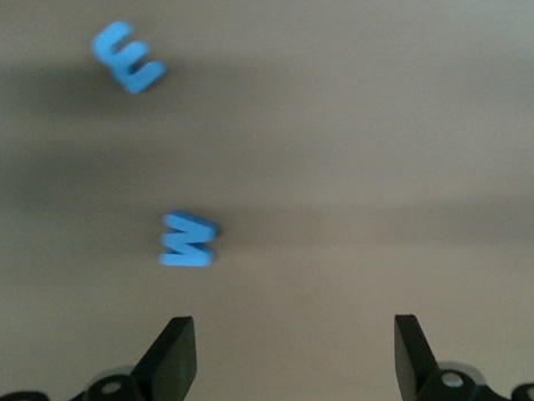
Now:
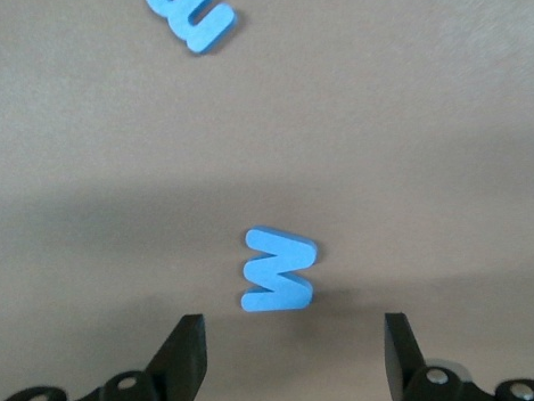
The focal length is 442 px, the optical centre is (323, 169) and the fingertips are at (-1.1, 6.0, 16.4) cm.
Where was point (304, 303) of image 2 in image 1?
[207, 263]
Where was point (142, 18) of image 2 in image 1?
[92, 62]
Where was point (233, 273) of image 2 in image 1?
[152, 239]
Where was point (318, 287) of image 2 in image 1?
[218, 250]
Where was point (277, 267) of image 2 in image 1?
[186, 239]
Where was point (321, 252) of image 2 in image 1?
[221, 230]
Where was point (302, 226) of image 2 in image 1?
[207, 212]
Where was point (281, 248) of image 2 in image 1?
[190, 228]
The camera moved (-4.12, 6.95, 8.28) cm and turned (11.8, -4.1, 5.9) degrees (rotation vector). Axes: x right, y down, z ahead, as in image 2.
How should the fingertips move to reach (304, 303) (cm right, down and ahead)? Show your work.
Match in image 1: (207, 263)
Lens distortion: small
With the camera's turn undone = (207, 263) rotated by (-11.8, 4.1, -5.9) degrees = (249, 372)
Disparity in y = 372 - 303 = 69 px
Pixels from centre = 372 - 169 = 203 px
Depth = (focal length * move down - pixels from centre * move ahead) / disparity = (442 * 6.95 - 203 * 8.28) / 69 = (3071.9 - 1680.84) / 69 = 1391.06 / 69 = 20.2 cm
Right of the camera = (x - centre x) * depth / focal length = (304 - 323) * 20.2 / 442 = -0.9 cm
Down from the camera = (y - centre y) * depth / focal length = (303 - 169) * 20.2 / 442 = 6.1 cm
Offset = (right, down, depth) - fingertips = (-0.9, 6.1, 20.2) - (-1.1, 6.0, 16.4) = (0.2, 0.1, 3.8) cm
Between the fingers? no
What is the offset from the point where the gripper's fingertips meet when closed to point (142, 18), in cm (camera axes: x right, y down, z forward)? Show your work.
Match in image 1: (92, 62)
Lens distortion: small
With the camera's turn undone = (92, 62) rotated by (-11.8, 4.1, -5.9) degrees = (131, 178)
Disparity in y = 178 - 18 = 160 px
Pixels from centre = 178 - 169 = 9 px
Depth = (focal length * move down - pixels from centre * move ahead) / disparity = (442 * 6.95 - 9 * 8.28) / 160 = (3071.9 - 74.52) / 160 = 2997.38 / 160 = 18.7 cm
Right of the camera = (x - centre x) * depth / focal length = (142 - 323) * 18.7 / 442 = -7.7 cm
Down from the camera = (y - centre y) * depth / focal length = (18 - 169) * 18.7 / 442 = -6.4 cm
Offset = (right, down, depth) - fingertips = (-7.7, -6.4, 18.7) - (-1.1, 6.0, 16.4) = (-6.6, -12.4, 2.3) cm
Between the fingers? no
